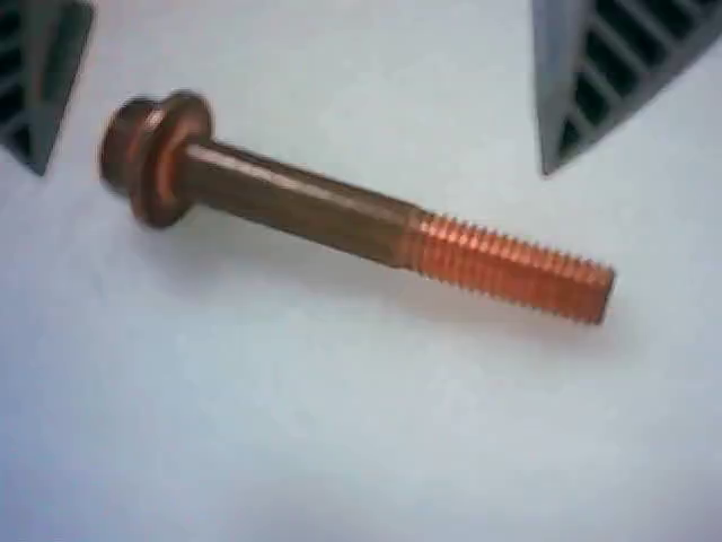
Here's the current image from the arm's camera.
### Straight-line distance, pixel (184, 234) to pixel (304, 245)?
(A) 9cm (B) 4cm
(B) 4cm

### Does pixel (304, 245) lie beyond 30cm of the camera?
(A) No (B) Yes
(A) No

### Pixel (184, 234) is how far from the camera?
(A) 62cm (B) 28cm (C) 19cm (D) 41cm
(C) 19cm

